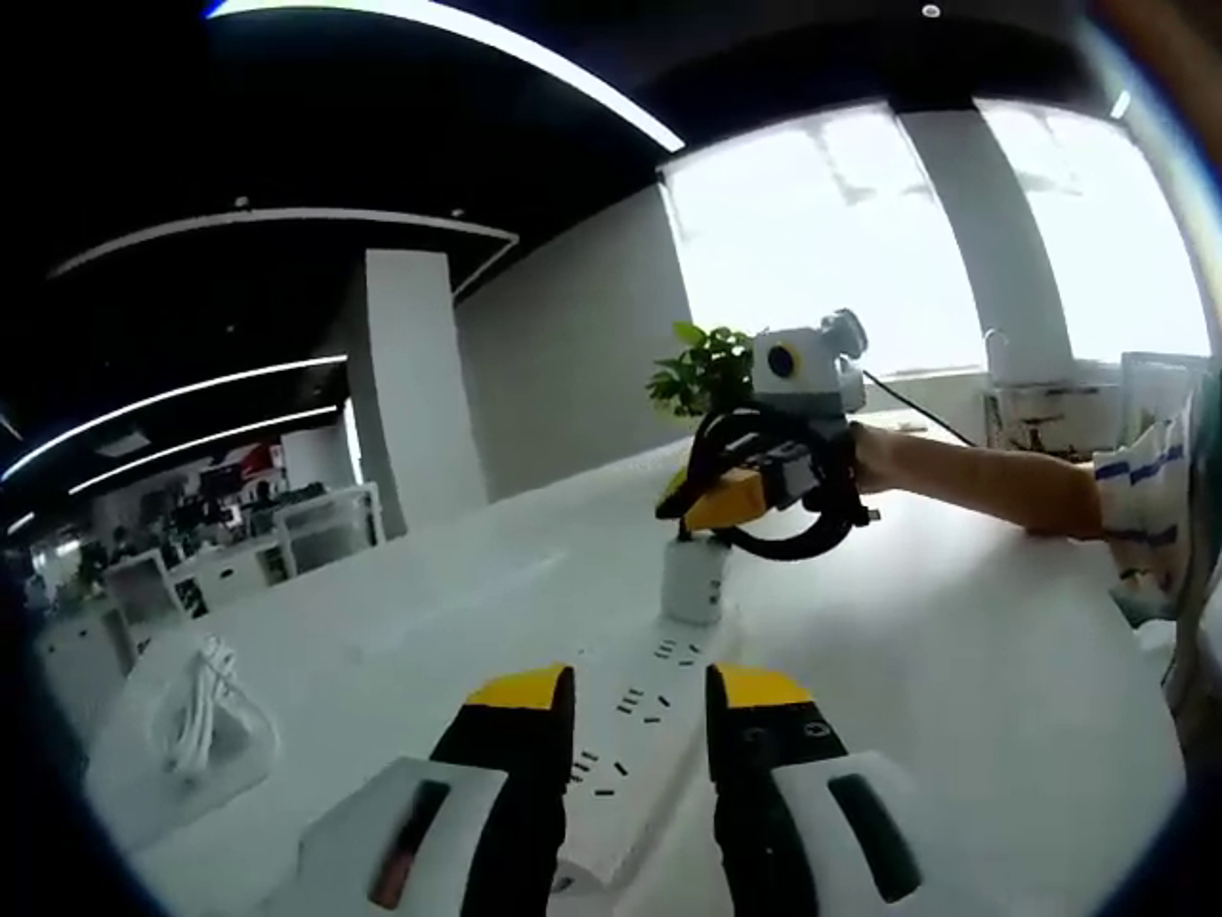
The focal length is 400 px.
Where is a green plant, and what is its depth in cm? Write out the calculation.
Location: (701, 381)
Endpoints: (695, 415), (706, 333)
Size in the image = sqrt((706 - 695)^2 + (415 - 333)^2) = 83 px
True size: about 20.9 cm
Distance = focal length * true size / size in the image = 400 * 20.9 / 83 = 100.7 cm
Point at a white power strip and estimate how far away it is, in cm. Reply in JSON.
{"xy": [634, 782], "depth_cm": 14.9}
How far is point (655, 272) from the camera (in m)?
2.386
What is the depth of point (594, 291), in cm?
265.7
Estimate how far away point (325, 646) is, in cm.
31.2
